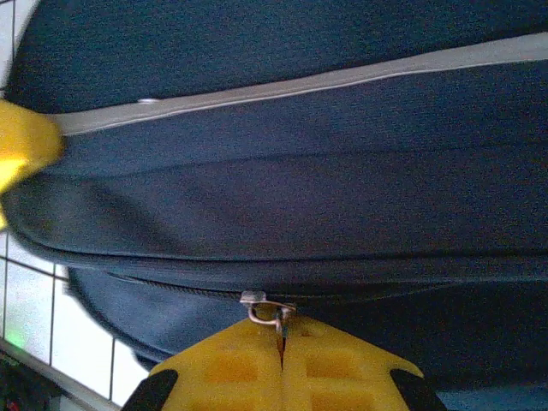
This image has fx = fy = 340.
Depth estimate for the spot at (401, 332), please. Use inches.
Estimated at 3.6 in.
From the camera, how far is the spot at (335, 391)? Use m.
Roughly 0.057 m.
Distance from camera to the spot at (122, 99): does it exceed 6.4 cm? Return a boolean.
True
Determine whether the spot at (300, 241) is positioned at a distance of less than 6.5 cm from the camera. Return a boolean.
False
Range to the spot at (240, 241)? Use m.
I'd say 0.090 m.
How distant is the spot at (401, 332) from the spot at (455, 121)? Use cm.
That's roughly 5.7 cm.
